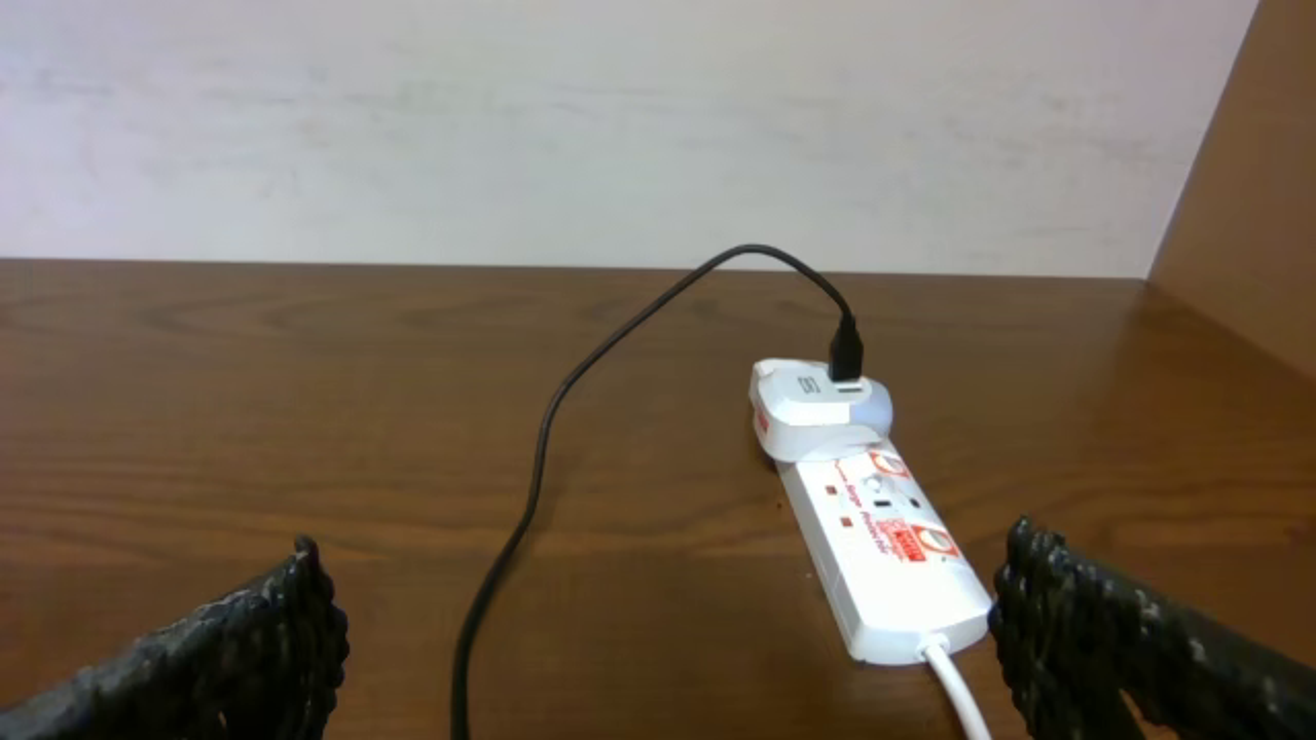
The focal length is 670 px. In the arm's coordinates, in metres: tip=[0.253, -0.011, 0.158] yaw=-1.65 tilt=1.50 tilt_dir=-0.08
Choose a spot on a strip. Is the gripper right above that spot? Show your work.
Strip: at (874, 537)
Spot straight below the gripper: below the image
Offset right in the image ≈ 0.104 m
Offset up in the image ≈ 0.159 m
Image right, in the arm's axes = (cos(yaw), sin(yaw)) = (cos(-1.65), sin(-1.65)) = (-0.079, -0.997)
Image up, in the arm's axes = (-sin(yaw), cos(yaw)) = (0.997, -0.079)
Move = offset right × image right + offset up × image up = 0.104 × (-0.079, -0.997) + 0.159 × (0.997, -0.079) = (0.150, -0.116) m
New position = tip + move = (0.253, -0.011) + (0.150, -0.116) = (0.403, -0.127) m
Length of the move = √(0.150² + (-0.116)²) = 0.190 m
Lined up (within 0.02 m)? 0.190 ≥ 0.02, so no
